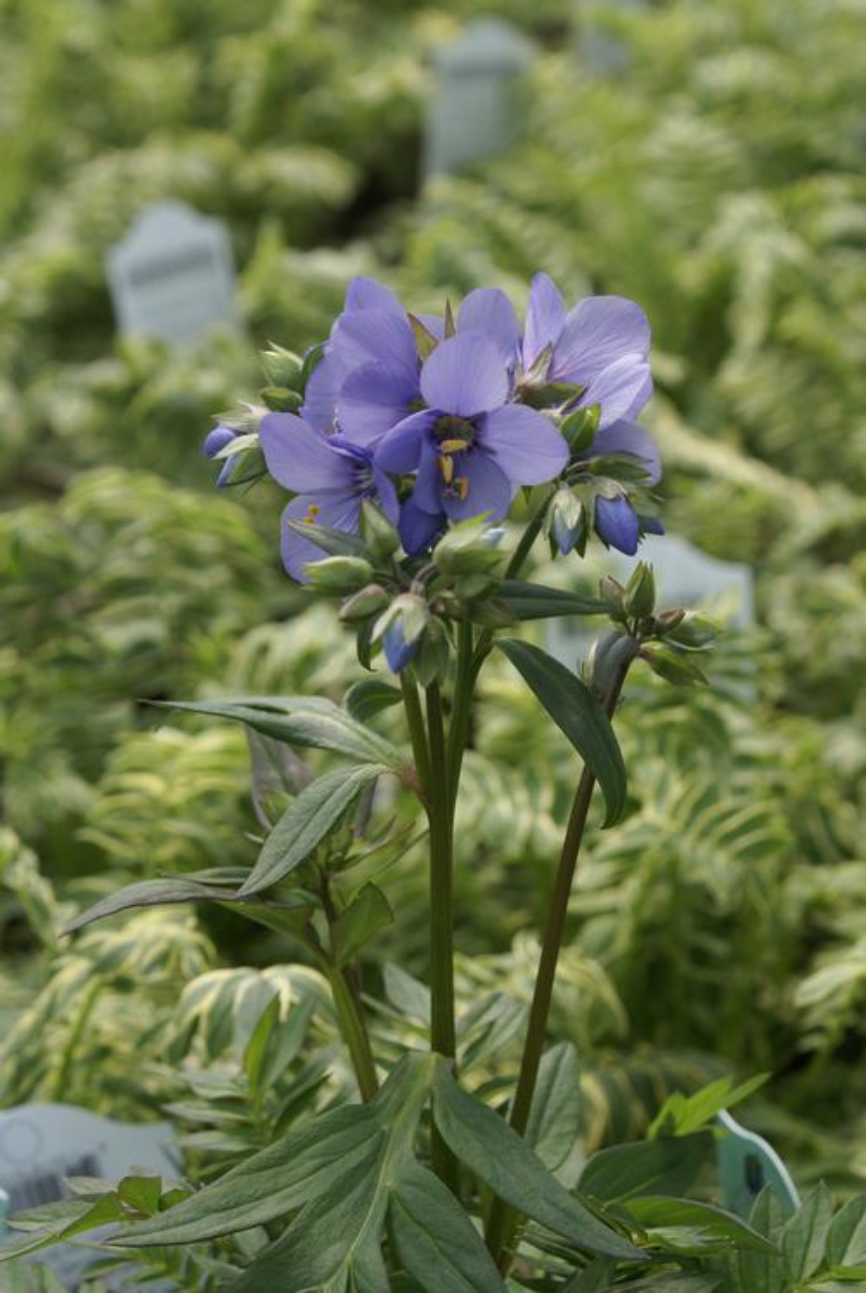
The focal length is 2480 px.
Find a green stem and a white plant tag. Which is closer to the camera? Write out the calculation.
Green stem: at (542, 988), depth ≈ 35.2 cm
White plant tag: at (172, 274), depth ≈ 73.4 cm
Comparison: 35.2 < 73.4
Answer: green stem
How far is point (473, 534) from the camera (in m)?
0.313
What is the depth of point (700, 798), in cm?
50.2
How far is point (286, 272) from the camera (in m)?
0.775
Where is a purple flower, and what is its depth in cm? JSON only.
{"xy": [468, 439], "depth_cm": 32.5}
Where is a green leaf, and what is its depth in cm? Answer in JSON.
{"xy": [297, 1167], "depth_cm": 33.3}
